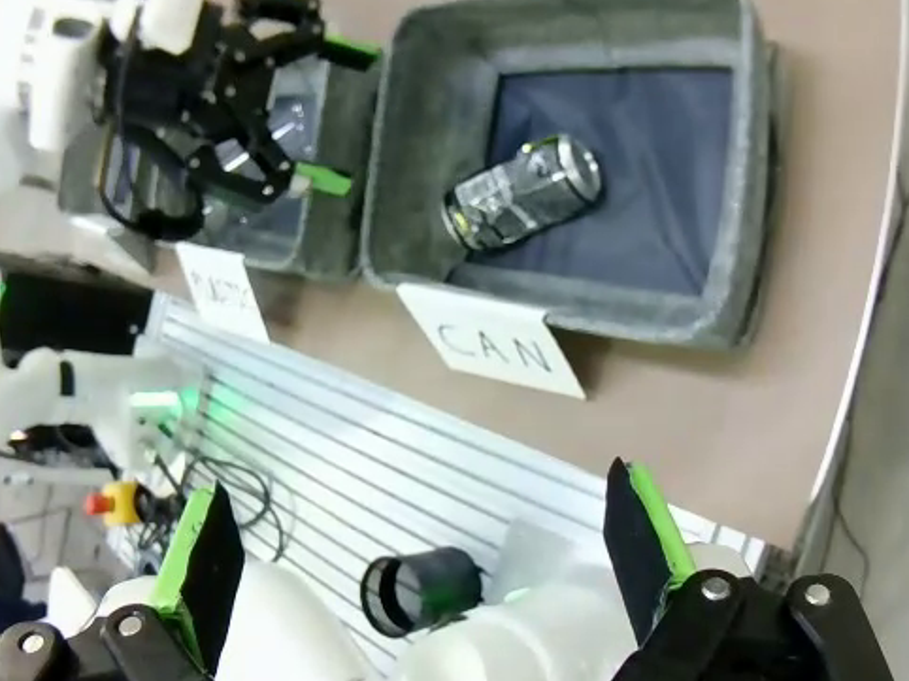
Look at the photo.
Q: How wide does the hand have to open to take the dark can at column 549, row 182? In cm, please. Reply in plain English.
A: In reality, the dark can at column 549, row 182 is 5.6 centimeters wide.
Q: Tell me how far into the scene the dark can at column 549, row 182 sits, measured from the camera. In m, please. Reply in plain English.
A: The z-distance from the camera to the dark can at column 549, row 182 is 0.470 meters.
